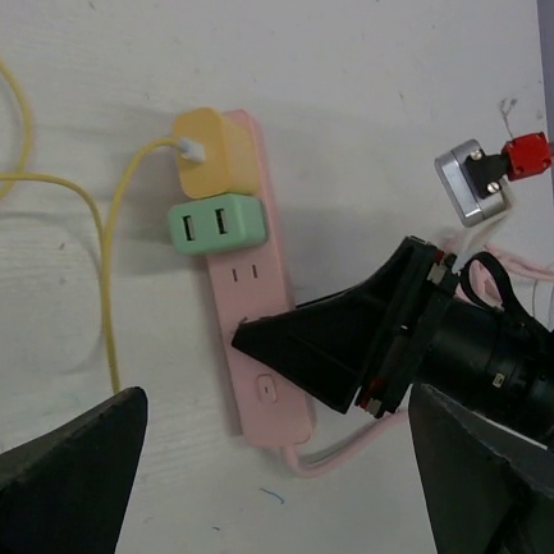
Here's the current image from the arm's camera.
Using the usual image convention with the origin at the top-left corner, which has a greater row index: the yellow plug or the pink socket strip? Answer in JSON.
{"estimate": "the pink socket strip"}
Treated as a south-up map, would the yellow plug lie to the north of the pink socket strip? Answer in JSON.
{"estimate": "no"}
